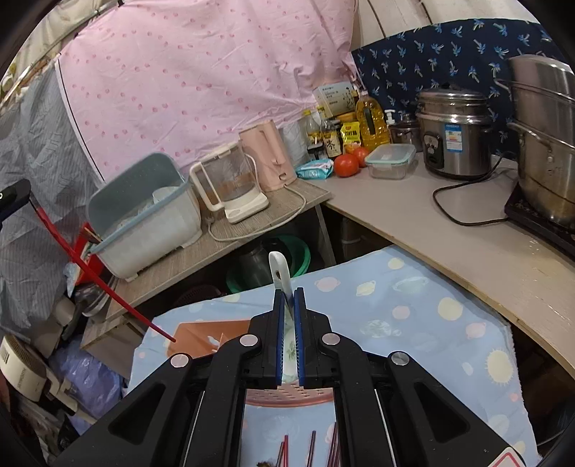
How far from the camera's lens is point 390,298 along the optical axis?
0.351m

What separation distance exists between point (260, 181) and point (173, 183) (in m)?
0.323

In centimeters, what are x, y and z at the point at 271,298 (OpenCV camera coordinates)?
(-3.7, 11.8, 45.2)

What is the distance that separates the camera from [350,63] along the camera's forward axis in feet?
2.690

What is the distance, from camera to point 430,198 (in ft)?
1.575

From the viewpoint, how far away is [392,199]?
0.533 metres

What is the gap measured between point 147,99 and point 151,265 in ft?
2.030

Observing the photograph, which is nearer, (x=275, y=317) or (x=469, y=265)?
(x=275, y=317)

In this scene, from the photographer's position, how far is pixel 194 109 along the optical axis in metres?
0.683

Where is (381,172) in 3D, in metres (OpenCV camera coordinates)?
(0.285, -0.214, 0.624)

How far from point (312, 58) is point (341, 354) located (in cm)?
111.9

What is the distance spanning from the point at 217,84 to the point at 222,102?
0.079 meters

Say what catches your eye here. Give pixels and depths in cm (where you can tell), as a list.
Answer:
- pink round strainer (288, 395): 23.3 cm
- cloth (413, 323): 29.3 cm
- white spoon handle (279, 273)

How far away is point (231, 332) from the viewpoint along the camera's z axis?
0.844 ft

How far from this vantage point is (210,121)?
2.411 feet

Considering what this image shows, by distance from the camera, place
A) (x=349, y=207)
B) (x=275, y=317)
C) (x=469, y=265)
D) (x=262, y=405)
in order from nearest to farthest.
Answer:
1. (x=275, y=317)
2. (x=262, y=405)
3. (x=469, y=265)
4. (x=349, y=207)

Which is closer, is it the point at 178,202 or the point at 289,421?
the point at 289,421

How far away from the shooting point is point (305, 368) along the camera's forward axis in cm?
6.2
